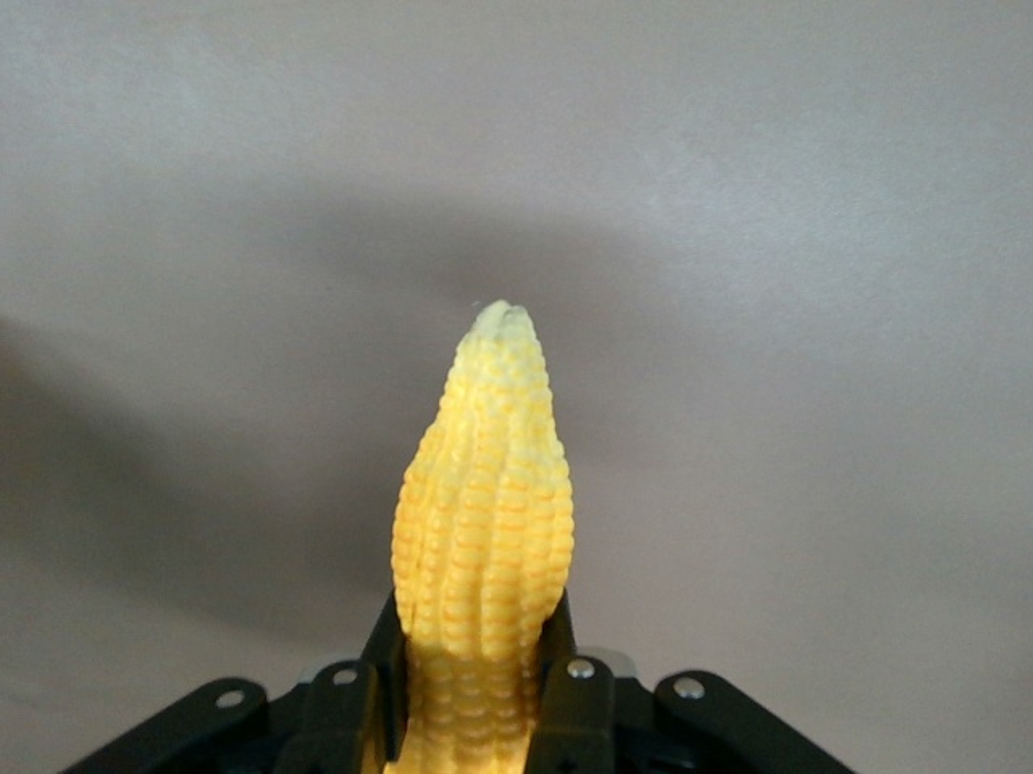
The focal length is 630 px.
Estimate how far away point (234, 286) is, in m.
0.34
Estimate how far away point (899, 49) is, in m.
0.26
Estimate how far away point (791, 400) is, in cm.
30.3
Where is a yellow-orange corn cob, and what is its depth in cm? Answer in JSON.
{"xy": [481, 547], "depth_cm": 13.6}
